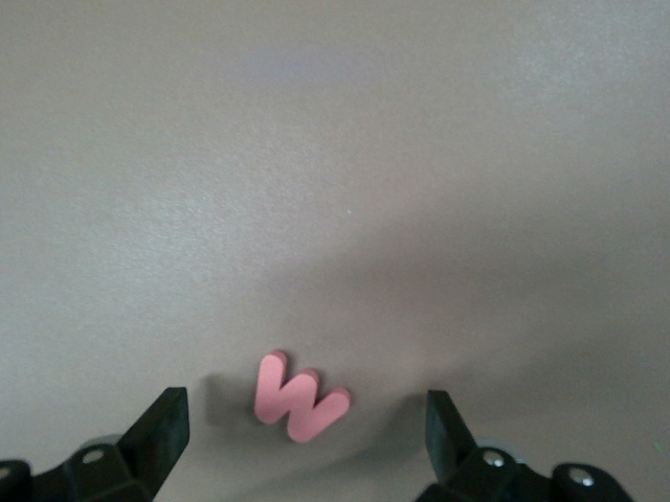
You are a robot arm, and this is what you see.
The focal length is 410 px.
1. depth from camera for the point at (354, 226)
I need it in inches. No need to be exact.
Approximately 6 in.
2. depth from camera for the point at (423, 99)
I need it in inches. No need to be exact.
Approximately 6 in.
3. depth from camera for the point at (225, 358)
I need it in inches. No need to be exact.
Approximately 6 in.
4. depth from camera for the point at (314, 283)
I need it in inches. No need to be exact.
Approximately 6 in.
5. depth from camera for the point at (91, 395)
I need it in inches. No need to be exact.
Approximately 6 in.
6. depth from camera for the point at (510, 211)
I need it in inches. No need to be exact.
Approximately 6 in.
